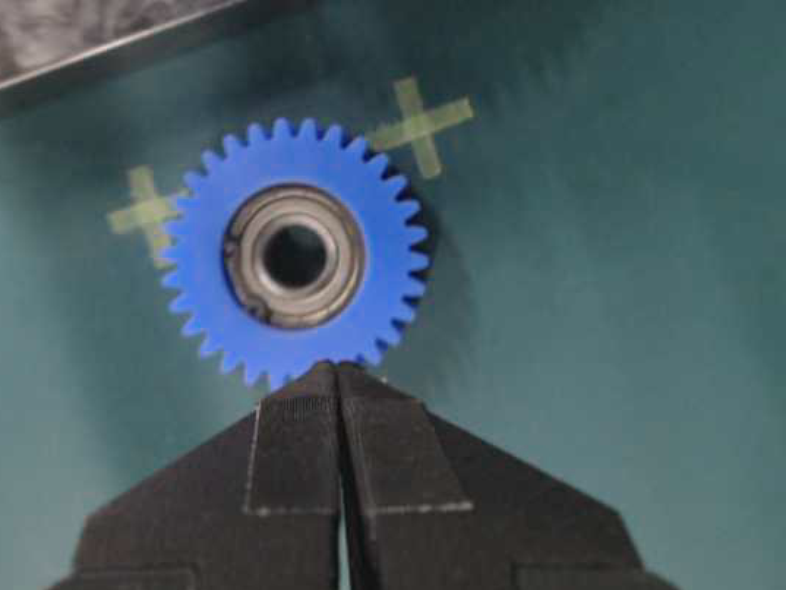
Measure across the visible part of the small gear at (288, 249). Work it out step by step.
Physical size ≈ 5.9 cm
Opposite edges: (162, 280), (410, 221)
Apparent size = √((410 − 162)² + (280 − 221)²) = 255 px
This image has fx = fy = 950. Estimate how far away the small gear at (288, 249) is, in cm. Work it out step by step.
Depth = focal length × physical size / apparent size = 950 × 5.9 / 255 = 22.0 cm
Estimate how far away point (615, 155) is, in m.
0.220
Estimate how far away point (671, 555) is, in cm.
23.1
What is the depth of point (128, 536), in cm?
9.1
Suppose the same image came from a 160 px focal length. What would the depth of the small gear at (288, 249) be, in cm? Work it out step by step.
Depth = focal length × physical size / apparent size = 160 × 5.9 / 255 = 3.7 cm
